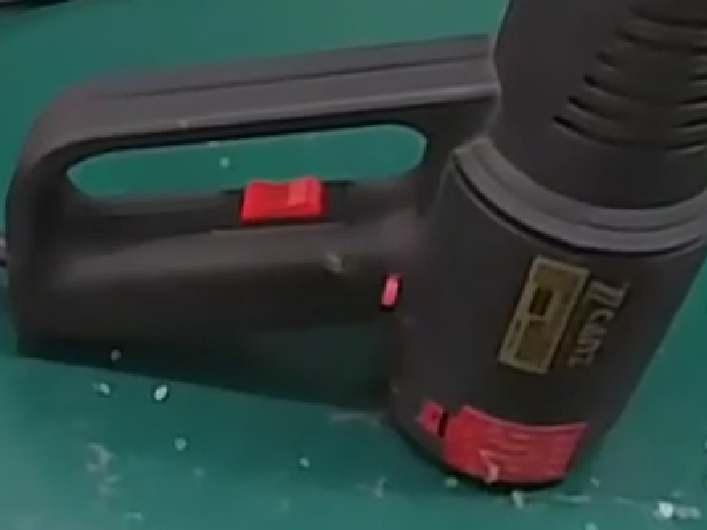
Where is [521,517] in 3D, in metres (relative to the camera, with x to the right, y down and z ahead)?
(0.046, 0.071, 0.372)

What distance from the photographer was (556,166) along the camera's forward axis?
0.956 ft

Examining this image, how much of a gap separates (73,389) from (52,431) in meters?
0.015

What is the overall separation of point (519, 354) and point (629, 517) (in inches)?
3.05

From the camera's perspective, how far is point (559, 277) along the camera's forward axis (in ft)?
1.009

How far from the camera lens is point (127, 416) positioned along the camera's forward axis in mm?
371

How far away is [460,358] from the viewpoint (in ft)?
1.135

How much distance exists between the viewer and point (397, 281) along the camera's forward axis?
0.343 meters

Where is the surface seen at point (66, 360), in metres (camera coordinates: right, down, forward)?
(-0.087, 0.029, 0.381)

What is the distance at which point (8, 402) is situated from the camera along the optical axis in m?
0.370

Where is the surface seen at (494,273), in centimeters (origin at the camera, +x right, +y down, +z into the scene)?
(3.4, 0.2, 31.9)

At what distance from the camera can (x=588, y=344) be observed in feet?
1.068

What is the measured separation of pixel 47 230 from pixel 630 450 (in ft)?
0.602

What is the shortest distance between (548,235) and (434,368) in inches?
2.77

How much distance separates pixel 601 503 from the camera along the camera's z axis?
0.381 metres

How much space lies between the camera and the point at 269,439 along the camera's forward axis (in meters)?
0.374
